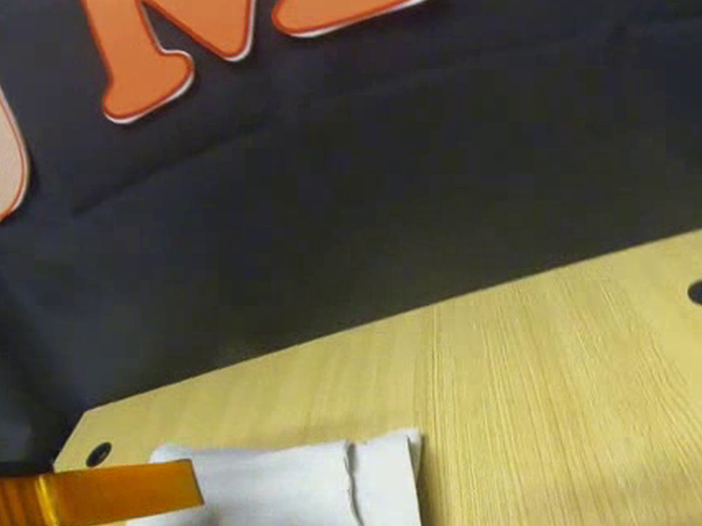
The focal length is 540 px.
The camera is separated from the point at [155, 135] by 538mm.
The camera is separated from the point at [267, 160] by 553mm.
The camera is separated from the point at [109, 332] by 723mm.
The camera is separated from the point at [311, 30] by 458mm.
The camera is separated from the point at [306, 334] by 683mm.
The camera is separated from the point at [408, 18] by 446mm.
